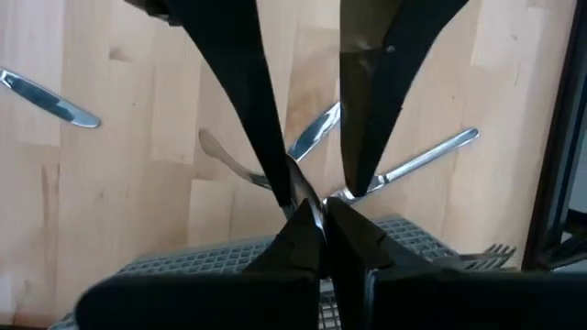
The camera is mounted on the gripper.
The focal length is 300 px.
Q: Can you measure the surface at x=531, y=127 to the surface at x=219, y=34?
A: About 37.1cm
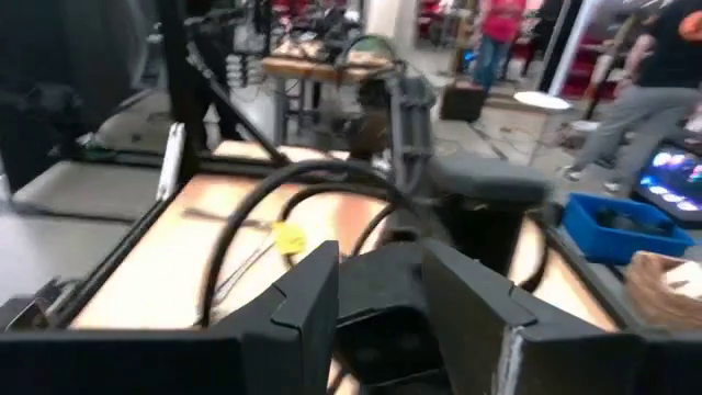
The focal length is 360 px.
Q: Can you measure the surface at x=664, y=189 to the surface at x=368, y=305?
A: About 351.0cm
